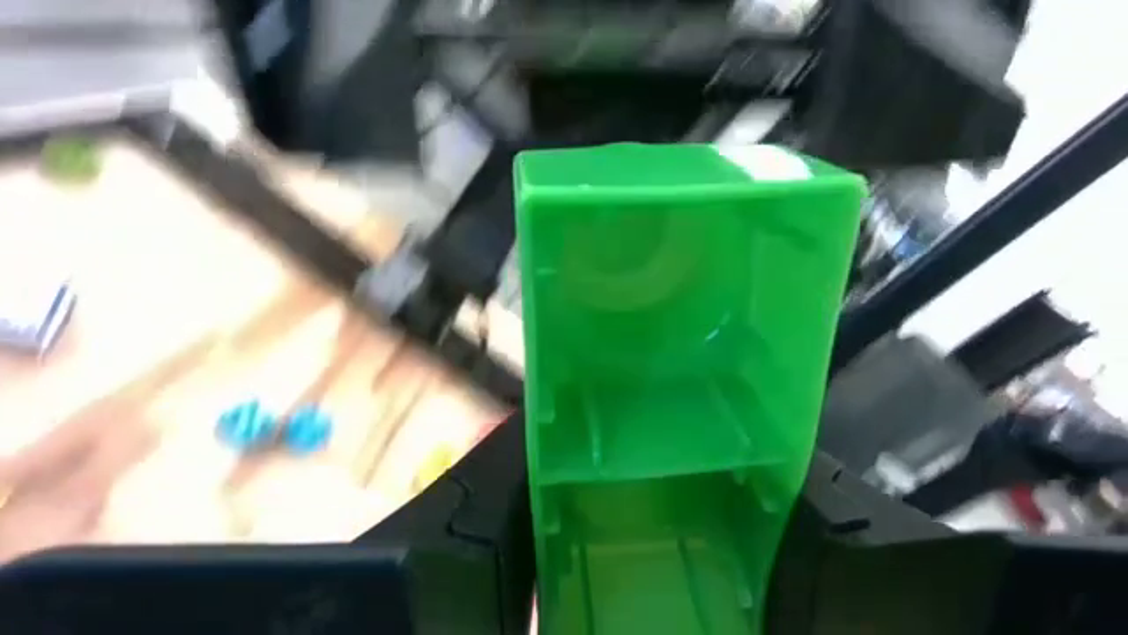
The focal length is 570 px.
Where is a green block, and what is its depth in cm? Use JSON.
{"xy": [718, 429], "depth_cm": 7.6}
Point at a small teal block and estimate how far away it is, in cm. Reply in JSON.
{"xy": [307, 433], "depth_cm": 48.5}
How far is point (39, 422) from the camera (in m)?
0.38
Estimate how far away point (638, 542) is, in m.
0.09
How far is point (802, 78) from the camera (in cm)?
14.2
